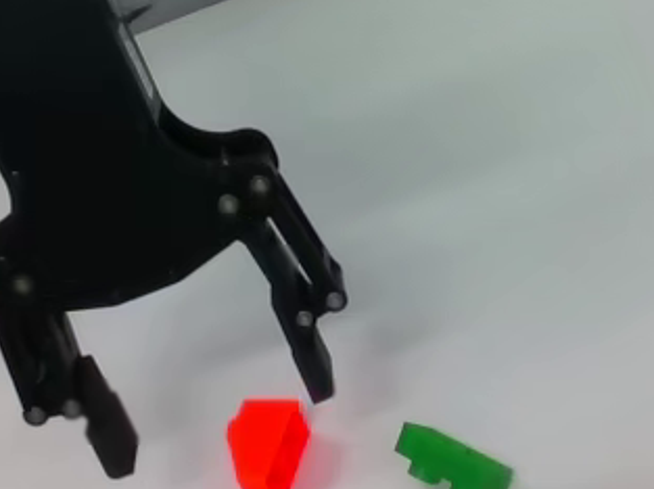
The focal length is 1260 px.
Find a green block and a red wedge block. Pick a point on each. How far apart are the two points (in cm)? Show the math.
Green block: pixel (456, 460), depth ≈ 37.4 cm
Red wedge block: pixel (266, 450), depth ≈ 38.9 cm
Difference in the image plane ≈ 5.7 cm
Depth difference = 38.9 − 37.4 = 1.5 cm
Straight-line distance = √(difference in the image plane² + depth difference²) = √(5.7² + 1.5²) = 5.9 cm
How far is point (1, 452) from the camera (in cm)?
44.7
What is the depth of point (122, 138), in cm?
31.4
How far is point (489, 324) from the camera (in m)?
0.43
